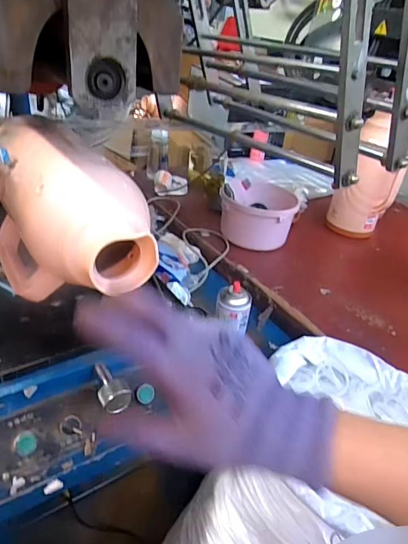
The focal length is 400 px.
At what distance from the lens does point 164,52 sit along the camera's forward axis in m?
0.370

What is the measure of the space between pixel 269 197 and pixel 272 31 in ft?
4.384

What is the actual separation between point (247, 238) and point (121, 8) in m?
0.768

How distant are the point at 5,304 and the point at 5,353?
0.106m

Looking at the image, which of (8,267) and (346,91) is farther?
(8,267)

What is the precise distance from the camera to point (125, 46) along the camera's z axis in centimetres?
33.0

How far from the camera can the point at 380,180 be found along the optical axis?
104.3 cm

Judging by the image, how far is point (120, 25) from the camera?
319mm

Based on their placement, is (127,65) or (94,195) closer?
(127,65)

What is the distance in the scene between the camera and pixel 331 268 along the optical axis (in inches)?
41.07

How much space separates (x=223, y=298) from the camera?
71.1cm

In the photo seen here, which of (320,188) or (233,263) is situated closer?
(233,263)

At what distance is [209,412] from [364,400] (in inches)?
21.12

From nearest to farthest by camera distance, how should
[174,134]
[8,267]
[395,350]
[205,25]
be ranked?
[8,267]
[205,25]
[395,350]
[174,134]

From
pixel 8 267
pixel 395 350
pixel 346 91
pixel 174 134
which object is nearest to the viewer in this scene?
pixel 346 91

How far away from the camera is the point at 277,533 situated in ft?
1.824

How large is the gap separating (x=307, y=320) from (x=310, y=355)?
111 mm

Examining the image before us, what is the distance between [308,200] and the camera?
4.267 feet

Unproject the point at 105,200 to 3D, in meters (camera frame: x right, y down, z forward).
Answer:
(-0.099, -0.072, 0.402)

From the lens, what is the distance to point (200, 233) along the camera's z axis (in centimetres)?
108.8

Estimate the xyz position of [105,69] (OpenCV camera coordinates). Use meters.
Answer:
(-0.083, -0.171, 0.335)

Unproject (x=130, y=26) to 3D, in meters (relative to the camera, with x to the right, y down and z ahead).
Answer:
(-0.060, -0.200, 0.324)

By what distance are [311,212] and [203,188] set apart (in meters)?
0.356
